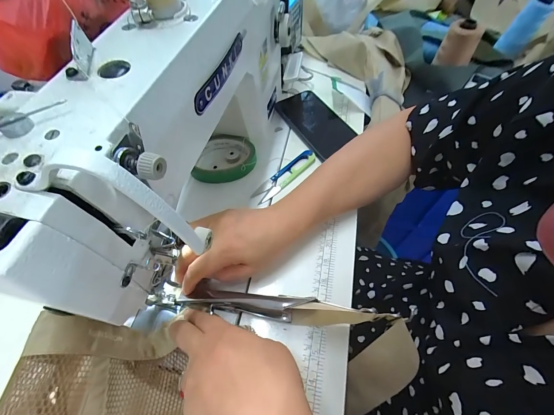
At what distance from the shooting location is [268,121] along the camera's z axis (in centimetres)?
44.9

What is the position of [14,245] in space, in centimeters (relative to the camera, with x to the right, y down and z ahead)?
(-11.3, 1.6, 11.4)

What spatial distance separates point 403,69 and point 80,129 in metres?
0.568

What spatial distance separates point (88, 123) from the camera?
150 millimetres

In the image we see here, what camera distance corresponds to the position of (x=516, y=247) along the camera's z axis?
196 millimetres

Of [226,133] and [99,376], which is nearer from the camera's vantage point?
[99,376]

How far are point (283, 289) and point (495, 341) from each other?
19.3 cm

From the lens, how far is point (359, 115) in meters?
0.472

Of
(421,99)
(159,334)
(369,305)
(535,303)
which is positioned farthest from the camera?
(421,99)

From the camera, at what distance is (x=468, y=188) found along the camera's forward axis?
0.264 meters

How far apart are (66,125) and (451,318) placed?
322 millimetres

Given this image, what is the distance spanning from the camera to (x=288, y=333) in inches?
11.25

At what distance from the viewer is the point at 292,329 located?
28.7 cm

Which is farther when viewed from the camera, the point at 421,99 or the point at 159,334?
the point at 421,99

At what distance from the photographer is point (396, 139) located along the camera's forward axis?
33.3 centimetres

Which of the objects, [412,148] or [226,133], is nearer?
[412,148]

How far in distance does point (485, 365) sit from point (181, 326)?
245 mm

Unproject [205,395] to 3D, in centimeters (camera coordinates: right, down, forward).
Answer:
(-5.0, 13.1, 18.3)

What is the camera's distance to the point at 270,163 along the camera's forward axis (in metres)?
0.418

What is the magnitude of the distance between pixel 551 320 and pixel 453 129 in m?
0.188

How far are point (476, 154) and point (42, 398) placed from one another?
467mm

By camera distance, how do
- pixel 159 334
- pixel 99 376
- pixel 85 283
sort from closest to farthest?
pixel 85 283
pixel 99 376
pixel 159 334

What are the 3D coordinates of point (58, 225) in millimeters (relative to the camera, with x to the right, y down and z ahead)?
(-105, 9, 126)
